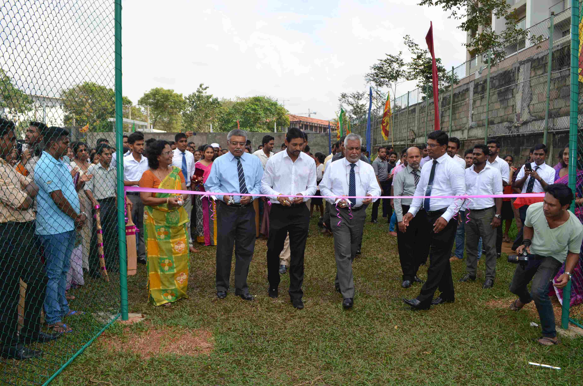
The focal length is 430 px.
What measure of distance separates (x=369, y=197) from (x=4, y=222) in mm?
3411

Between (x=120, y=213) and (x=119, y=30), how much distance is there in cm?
177

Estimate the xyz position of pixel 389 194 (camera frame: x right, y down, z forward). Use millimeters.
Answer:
(2495, 38, 11055)

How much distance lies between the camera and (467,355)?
147 inches

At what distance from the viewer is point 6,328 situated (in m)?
3.45

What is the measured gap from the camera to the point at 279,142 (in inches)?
894

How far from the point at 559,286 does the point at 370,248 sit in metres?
4.19

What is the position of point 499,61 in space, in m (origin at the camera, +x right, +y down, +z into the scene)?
(5.24, -3.31, 10.89)

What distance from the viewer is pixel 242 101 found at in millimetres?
76250

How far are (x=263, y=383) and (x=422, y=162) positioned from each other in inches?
199

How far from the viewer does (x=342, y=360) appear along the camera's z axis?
12.0 ft

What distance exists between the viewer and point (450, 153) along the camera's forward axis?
21.7 feet

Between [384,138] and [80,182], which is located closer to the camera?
[80,182]

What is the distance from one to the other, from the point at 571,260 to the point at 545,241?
263mm

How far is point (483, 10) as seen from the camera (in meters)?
14.8

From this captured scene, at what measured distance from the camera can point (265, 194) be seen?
4988mm

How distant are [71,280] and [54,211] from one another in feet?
4.90

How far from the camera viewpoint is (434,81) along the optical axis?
7469mm

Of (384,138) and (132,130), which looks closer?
(132,130)

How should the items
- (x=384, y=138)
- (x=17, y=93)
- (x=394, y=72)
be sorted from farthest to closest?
(x=394, y=72) > (x=384, y=138) > (x=17, y=93)

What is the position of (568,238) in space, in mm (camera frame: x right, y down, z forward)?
(2447, 398, 3822)

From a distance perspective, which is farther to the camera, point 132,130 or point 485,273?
point 132,130

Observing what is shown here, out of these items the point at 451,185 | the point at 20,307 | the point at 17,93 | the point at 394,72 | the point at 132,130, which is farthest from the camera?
the point at 394,72
